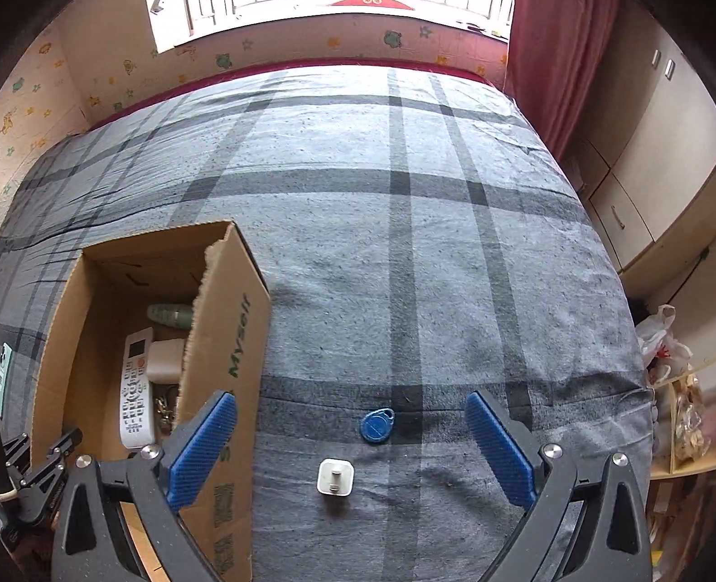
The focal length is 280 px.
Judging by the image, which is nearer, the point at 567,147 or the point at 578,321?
the point at 578,321

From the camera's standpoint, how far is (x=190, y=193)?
1.214 ft

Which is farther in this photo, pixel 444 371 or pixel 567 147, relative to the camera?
pixel 567 147

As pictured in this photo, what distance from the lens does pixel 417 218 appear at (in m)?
0.339

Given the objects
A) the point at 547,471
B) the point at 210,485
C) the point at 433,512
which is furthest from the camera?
the point at 433,512

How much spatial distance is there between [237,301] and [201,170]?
35.3cm

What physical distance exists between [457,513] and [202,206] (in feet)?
1.582

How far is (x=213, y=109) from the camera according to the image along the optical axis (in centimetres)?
52.4

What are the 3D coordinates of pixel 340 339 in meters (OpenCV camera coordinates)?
(-0.016, 0.045, 0.259)

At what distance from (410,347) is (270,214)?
23.8cm

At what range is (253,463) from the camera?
19.9cm

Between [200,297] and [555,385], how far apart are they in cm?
32.9

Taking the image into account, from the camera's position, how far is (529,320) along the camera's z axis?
269mm

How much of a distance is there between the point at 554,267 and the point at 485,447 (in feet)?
1.050

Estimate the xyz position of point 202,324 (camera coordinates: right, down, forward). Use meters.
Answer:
(-0.090, 0.018, 0.144)

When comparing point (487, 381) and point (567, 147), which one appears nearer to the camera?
point (487, 381)

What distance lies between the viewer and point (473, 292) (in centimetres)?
28.8

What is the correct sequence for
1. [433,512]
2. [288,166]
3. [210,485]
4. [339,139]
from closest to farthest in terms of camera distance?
[210,485]
[433,512]
[288,166]
[339,139]

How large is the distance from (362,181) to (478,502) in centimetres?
40.3

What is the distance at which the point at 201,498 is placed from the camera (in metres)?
0.110

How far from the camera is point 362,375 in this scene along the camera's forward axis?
9.56 inches

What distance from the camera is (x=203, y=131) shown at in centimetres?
47.9

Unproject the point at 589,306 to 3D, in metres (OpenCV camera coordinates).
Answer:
(0.303, 0.013, 0.272)
